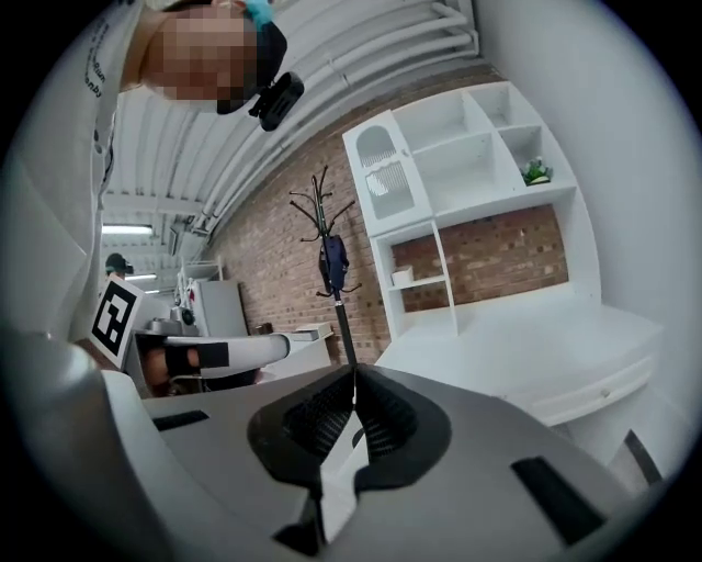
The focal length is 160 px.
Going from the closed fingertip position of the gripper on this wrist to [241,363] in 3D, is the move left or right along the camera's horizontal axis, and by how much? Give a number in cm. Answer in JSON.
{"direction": "left", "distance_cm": 8.9}

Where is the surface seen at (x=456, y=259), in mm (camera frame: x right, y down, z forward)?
(584, -131, 855)

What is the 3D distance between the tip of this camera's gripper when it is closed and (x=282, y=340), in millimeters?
74

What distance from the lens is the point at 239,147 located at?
1.425 m

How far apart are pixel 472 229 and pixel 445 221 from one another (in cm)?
24.9

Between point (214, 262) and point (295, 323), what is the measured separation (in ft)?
6.509

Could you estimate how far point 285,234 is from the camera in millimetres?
1530

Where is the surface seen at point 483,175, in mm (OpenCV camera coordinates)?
(692, -577, 666)

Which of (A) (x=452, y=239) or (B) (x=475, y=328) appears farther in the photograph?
(A) (x=452, y=239)

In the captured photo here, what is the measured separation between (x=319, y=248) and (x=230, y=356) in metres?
1.274

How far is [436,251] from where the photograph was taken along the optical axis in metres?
0.898

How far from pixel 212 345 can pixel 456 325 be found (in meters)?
0.755

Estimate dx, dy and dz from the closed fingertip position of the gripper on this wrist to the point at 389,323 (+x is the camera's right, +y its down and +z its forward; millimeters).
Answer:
(174, 136, 646)

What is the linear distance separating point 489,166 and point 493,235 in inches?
14.57

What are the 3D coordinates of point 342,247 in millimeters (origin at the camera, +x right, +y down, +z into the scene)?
(-59, -186, 868)

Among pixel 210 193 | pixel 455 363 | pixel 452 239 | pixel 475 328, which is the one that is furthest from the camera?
pixel 210 193

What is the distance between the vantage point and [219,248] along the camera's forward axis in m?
2.517

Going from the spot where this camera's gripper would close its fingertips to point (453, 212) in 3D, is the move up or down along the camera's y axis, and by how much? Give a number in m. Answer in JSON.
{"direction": "up", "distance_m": 0.341}

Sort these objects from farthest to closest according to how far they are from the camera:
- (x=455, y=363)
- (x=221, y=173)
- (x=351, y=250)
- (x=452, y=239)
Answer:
1. (x=221, y=173)
2. (x=351, y=250)
3. (x=452, y=239)
4. (x=455, y=363)

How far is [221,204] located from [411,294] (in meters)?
2.569

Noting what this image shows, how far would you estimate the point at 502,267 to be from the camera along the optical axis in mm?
731

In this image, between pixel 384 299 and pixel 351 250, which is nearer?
pixel 384 299

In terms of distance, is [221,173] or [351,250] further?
[221,173]

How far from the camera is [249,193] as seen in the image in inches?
73.86

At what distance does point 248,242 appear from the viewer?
1.920 m

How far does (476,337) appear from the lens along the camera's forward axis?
21.58 inches

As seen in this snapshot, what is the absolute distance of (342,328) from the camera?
877 millimetres
